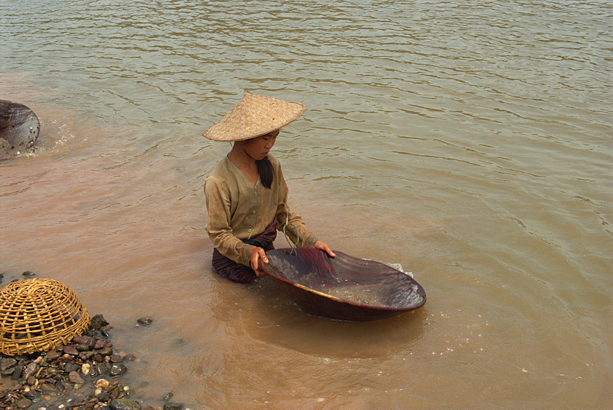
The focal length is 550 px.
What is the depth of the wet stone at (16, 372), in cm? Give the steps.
Edge pixels: (19, 362), (15, 380)
Real size: about 9.5 cm
Size in pixels = sqrt((19 - 15)^2 + (380 - 362)^2) = 18 px
Depth = focal length * real size / size in pixels = 550 * 9.5 / 18 = 290.3 cm
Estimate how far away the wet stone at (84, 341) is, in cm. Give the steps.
Edge pixels: (74, 337), (95, 344)
Real size: about 12.3 cm
Size in pixels = sqrt((95 - 74)^2 + (344 - 337)^2) = 22 px
Depth = focal length * real size / size in pixels = 550 * 12.3 / 22 = 307.5 cm
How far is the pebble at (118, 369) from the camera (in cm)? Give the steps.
Edge pixels: (109, 369), (127, 369)
Real size: about 9.4 cm
Size in pixels = 127 - 109 = 18 px
Depth = focal length * real size / size in pixels = 550 * 9.4 / 18 = 287.2 cm
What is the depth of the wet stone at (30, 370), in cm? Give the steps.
Edge pixels: (22, 375), (38, 365)
Real size: about 10.1 cm
Size in pixels = sqrt((38 - 22)^2 + (375 - 365)^2) = 19 px
Depth = focal length * real size / size in pixels = 550 * 10.1 / 19 = 292.4 cm
